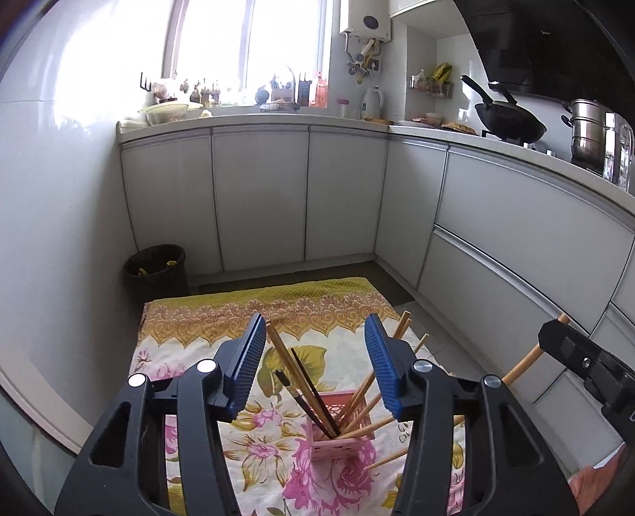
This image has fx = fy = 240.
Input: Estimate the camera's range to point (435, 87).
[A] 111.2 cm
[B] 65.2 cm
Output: A
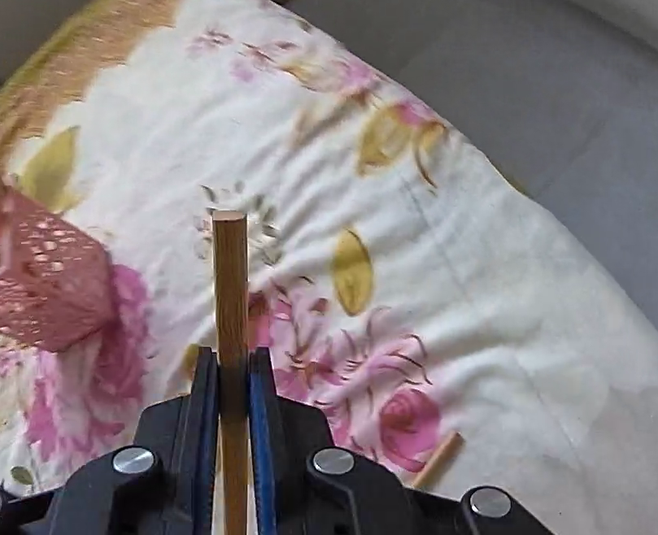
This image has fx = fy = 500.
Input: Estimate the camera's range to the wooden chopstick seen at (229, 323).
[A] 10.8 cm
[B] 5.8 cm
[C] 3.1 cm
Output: A
